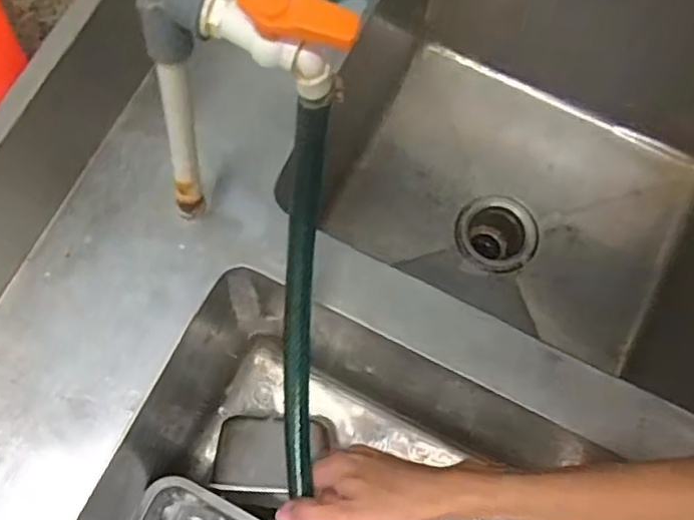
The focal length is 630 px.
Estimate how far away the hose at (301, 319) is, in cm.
46.1
